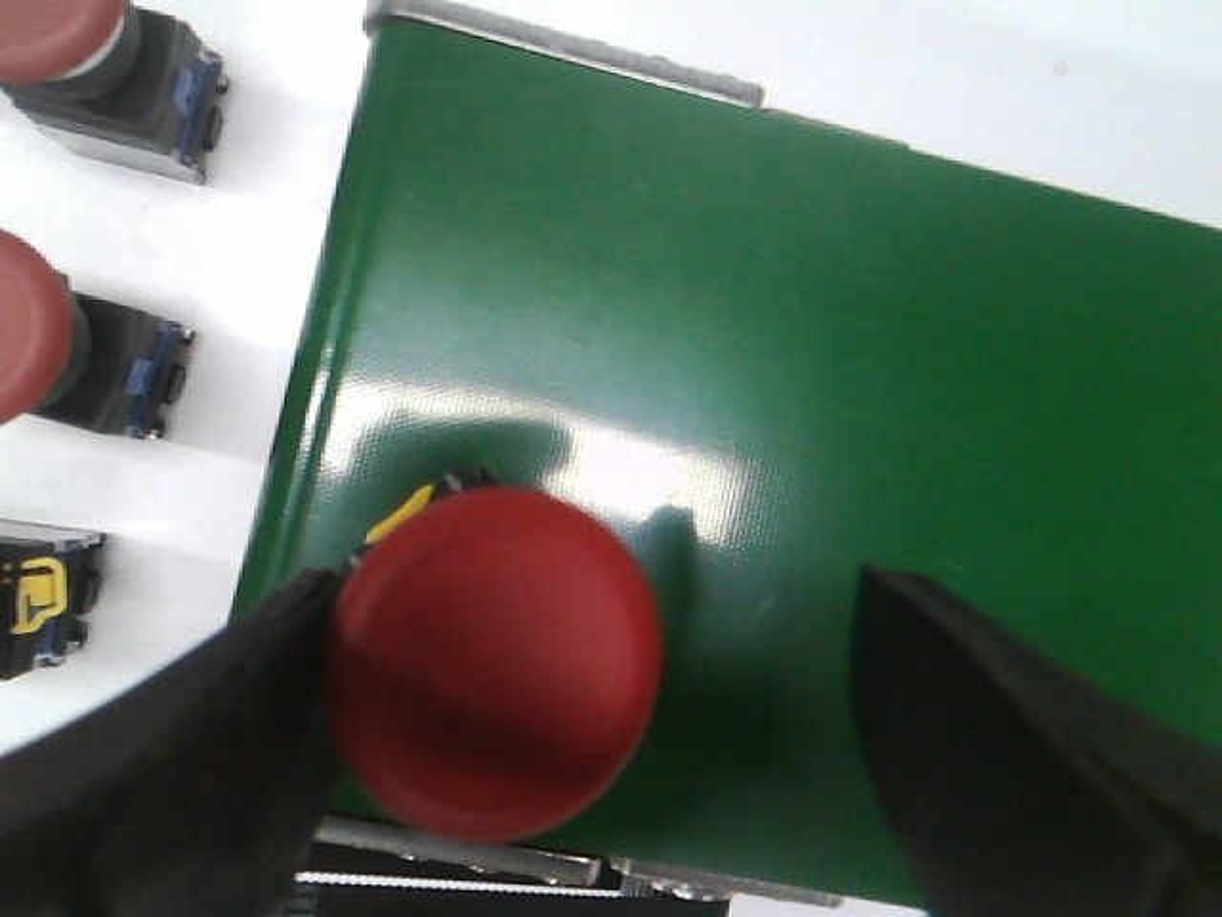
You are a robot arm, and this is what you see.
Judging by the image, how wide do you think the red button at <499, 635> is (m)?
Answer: around 0.038 m
